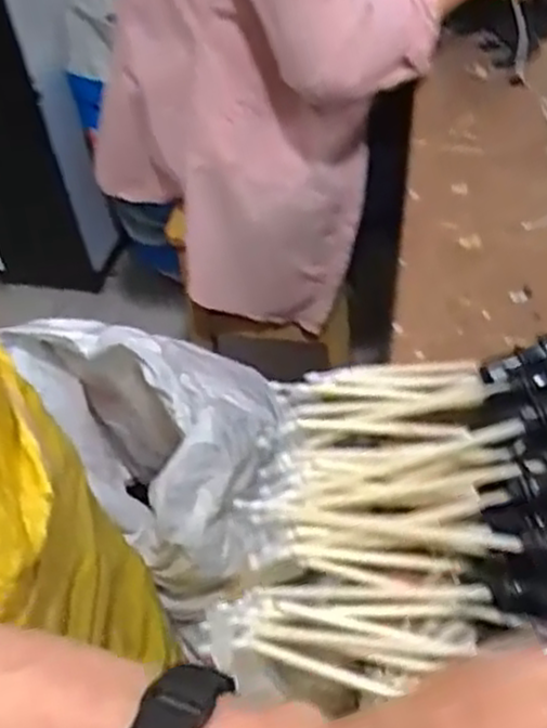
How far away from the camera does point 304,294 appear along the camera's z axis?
3.388ft

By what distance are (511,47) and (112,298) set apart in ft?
3.308

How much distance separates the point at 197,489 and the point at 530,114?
49.3 cm

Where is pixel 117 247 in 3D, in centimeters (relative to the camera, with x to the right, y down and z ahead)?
(-30.2, -22.8, 157.4)

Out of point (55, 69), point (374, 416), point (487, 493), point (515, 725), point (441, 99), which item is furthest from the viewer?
point (55, 69)

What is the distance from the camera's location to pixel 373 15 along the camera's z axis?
27.64 inches

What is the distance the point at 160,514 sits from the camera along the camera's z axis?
32.33 inches

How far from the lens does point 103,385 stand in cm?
94.6

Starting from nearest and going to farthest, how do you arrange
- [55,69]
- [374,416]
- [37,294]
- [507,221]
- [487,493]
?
[487,493], [374,416], [507,221], [55,69], [37,294]

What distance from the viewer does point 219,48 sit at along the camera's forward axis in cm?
81.5

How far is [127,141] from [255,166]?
0.769 ft

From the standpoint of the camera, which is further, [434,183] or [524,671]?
[434,183]

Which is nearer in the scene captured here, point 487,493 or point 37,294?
point 487,493

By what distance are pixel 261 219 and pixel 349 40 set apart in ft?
0.879

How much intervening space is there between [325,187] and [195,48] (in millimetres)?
203

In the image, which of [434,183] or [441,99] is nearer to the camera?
[434,183]

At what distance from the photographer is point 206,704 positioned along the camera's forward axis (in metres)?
0.299

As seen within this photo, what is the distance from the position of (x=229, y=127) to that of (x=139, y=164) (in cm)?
21.4

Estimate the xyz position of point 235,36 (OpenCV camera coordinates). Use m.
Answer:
(-0.037, -0.326, 0.794)

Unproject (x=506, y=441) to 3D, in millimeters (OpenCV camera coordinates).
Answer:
(128, 42, 441)

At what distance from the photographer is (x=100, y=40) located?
50.97 inches

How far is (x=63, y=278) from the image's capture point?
5.416 feet

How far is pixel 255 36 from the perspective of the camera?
779 millimetres
